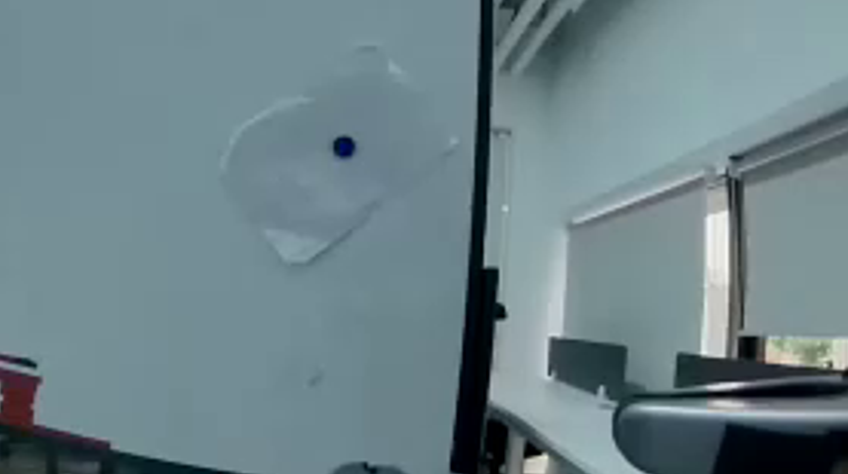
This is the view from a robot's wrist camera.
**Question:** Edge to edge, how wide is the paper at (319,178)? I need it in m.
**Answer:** 0.197 meters

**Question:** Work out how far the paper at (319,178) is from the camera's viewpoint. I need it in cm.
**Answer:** That's 60.8 centimeters.

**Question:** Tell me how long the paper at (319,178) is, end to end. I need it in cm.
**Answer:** Looks like 30.6 centimeters.

